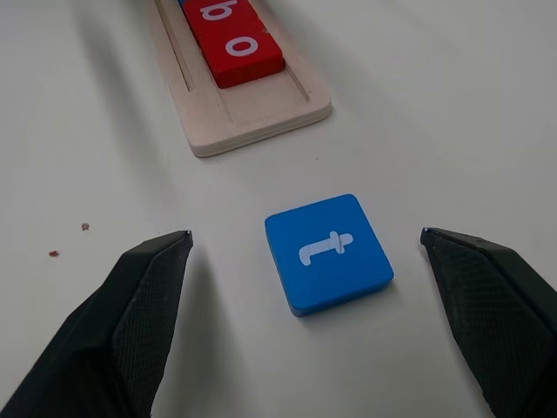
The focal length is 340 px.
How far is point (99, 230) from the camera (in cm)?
13.0
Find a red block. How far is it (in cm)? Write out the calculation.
Location: (242, 54)
Endpoints: (207, 63), (275, 42)
Size in pixels = sqrt((275 - 207)^2 + (63 - 42)^2) = 71 px
Physical size ≈ 3.3 cm
Depth = focal length * physical size / size in pixels = 340 * 3.3 / 71 = 15.8 cm
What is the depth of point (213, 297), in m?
0.113
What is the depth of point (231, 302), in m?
0.112
